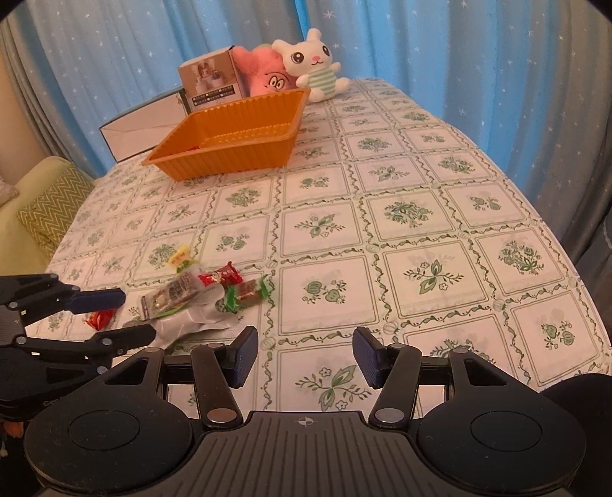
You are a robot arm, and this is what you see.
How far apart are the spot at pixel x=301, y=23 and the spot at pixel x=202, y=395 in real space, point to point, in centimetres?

Roughly 90.3 cm

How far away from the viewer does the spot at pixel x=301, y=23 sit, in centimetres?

Roughly 60.5 cm

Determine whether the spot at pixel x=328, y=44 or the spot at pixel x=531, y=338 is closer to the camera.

The spot at pixel x=531, y=338

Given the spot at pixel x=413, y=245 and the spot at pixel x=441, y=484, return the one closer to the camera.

The spot at pixel x=441, y=484

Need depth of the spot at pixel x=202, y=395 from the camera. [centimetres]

Roughly 6.4 cm

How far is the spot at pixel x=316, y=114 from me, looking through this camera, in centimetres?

Roughly 53.9 cm

